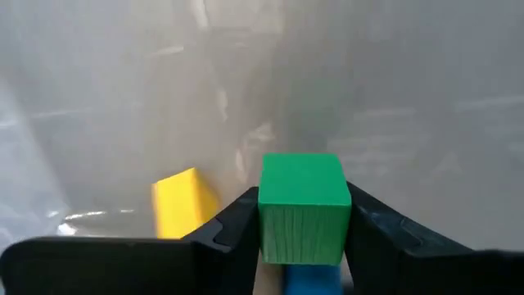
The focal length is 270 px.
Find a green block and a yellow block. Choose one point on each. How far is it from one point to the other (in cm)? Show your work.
Green block: at (302, 201), depth ≈ 8.6 cm
Yellow block: at (182, 201), depth ≈ 15.4 cm
Offset across the image ≈ 6.2 cm
Depth offset = 15.4 − 8.6 = 6.8 cm
Distance = √(offset across the image² + depth offset²) = √(6.2² + 6.8²) = 9.2 cm
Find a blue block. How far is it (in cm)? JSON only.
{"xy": [309, 278], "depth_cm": 12.8}
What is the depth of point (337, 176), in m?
0.098
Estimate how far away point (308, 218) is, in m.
0.087
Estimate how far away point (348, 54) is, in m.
0.114
